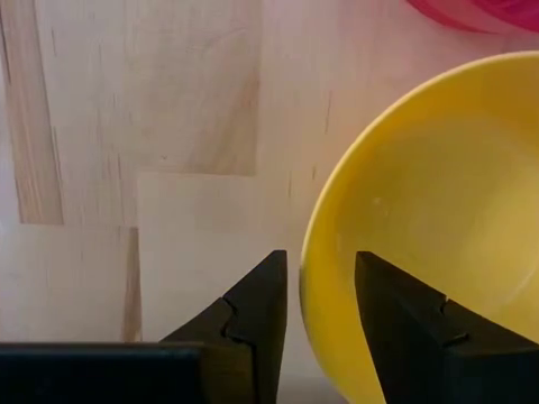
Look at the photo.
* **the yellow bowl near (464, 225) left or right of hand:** Right
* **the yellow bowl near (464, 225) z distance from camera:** 6 inches
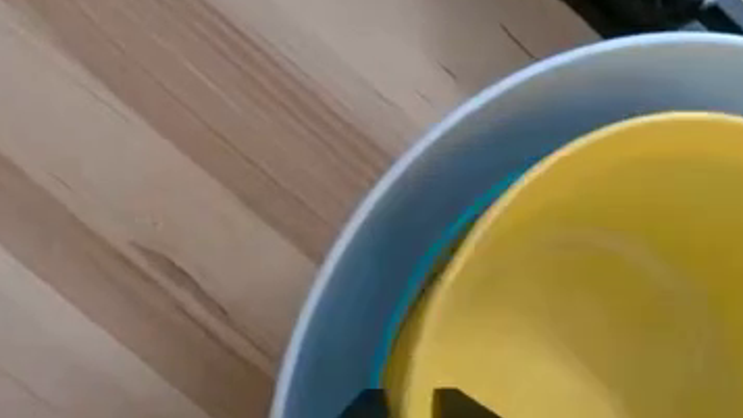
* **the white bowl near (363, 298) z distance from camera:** 5 inches
